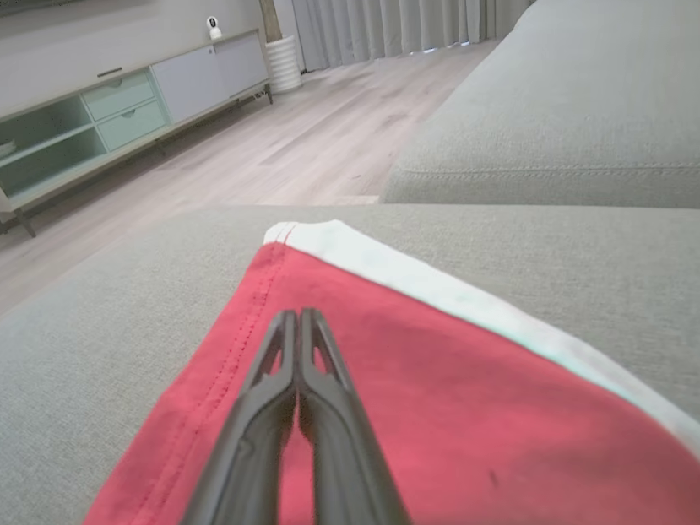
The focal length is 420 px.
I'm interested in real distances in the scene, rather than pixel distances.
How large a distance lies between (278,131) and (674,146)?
82.76 inches

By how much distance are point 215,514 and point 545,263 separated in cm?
23.8

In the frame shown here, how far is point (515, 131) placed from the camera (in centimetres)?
52.0

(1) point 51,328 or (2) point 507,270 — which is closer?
(2) point 507,270

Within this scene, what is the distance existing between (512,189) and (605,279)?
27.7 cm

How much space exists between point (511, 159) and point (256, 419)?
0.48 m

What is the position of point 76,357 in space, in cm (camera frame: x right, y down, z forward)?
(-18.8, 6.5, 26.2)

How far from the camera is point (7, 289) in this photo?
1289 mm

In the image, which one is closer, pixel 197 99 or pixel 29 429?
pixel 29 429

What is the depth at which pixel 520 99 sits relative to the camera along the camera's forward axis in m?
0.58

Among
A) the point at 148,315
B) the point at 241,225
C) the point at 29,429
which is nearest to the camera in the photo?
the point at 29,429

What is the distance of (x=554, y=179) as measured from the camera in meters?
0.47

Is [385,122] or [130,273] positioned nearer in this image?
[130,273]

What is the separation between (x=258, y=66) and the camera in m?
2.88

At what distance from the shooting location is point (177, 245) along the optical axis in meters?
0.40

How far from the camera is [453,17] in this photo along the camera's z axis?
331.1cm

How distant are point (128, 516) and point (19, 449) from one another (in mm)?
158

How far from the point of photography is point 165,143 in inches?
106.02

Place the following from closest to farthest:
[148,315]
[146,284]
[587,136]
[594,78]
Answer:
[148,315] < [146,284] < [587,136] < [594,78]

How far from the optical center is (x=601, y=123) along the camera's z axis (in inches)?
19.00

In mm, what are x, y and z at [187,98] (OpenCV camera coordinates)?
(-944, -956, 2373)

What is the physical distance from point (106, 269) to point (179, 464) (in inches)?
13.40

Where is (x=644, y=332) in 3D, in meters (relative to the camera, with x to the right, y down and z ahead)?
(0.126, 0.030, 0.192)
